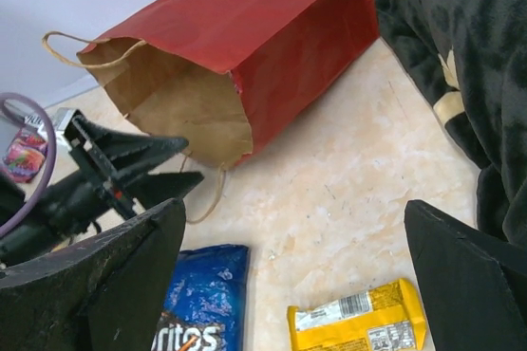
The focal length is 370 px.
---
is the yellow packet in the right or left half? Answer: right
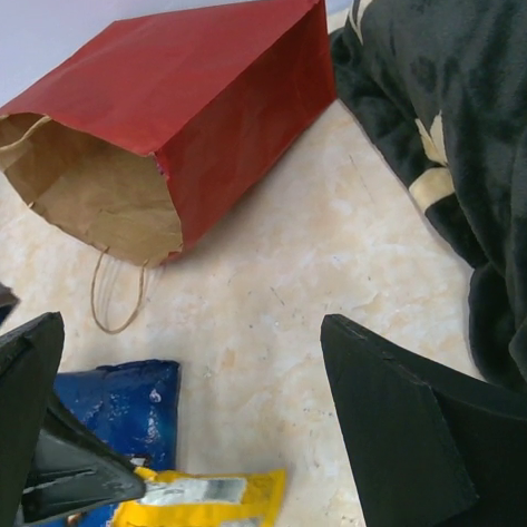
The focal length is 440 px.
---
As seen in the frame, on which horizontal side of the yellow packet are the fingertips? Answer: right
